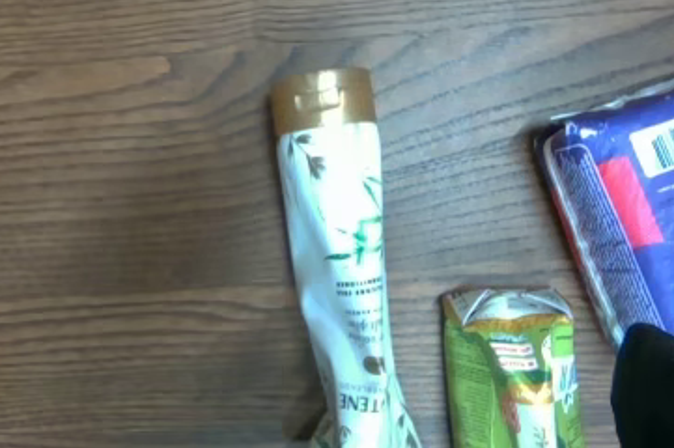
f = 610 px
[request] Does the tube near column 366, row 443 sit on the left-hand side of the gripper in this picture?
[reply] No.
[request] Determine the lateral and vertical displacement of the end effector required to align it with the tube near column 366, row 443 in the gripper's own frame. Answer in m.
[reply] Right 0.035m and down 0.147m.
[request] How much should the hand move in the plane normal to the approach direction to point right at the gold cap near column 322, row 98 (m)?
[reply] Right 0.017m and down 0.027m.
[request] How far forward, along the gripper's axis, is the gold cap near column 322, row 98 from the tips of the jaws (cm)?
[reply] Roughly 17.9cm.
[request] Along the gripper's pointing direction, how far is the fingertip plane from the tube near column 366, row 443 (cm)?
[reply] Roughly 9.8cm.
